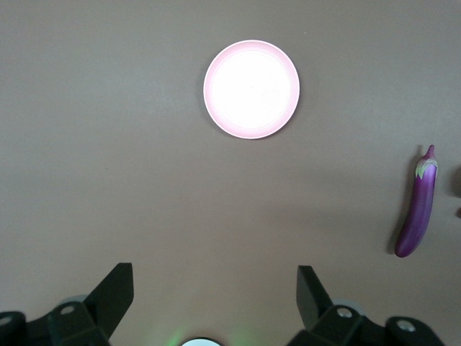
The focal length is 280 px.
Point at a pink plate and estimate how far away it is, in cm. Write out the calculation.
Location: (251, 89)
Opposite edges: (251, 40), (251, 138)
Span in the image = 138 − 40 = 98 px
Real span ≈ 19.7 cm
Distance from the camera = focal length × real span ÷ span in the image = 280 × 19.7 ÷ 98 = 56.3 cm
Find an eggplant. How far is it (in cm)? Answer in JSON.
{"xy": [417, 206], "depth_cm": 59.0}
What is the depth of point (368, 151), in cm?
60.6
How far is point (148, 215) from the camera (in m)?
0.663
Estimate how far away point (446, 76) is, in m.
0.571
